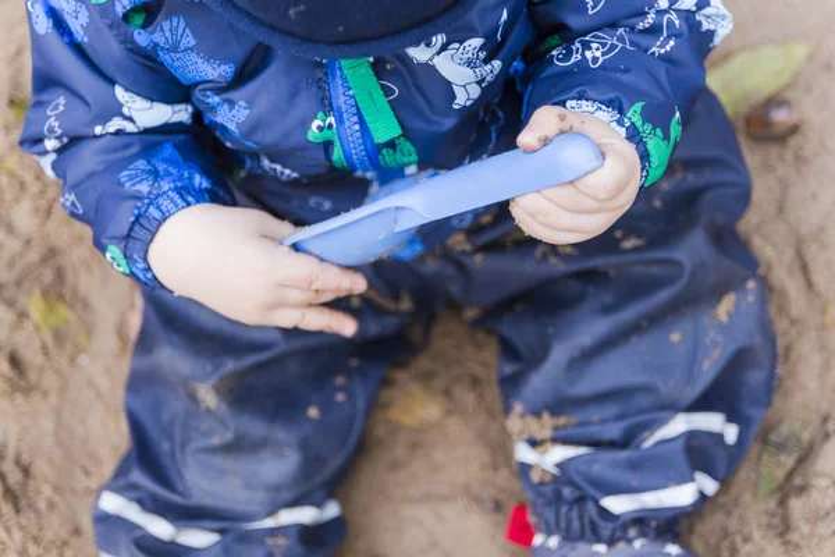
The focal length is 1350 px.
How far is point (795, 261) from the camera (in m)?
0.825
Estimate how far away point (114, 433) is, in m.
0.830
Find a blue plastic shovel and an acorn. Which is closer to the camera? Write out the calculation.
Blue plastic shovel: pixel (444, 201), depth: about 60.9 cm
Acorn: pixel (773, 120), depth: about 85.3 cm
Comparison: 60.9 < 85.3
Closer: blue plastic shovel
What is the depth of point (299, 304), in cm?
70.0
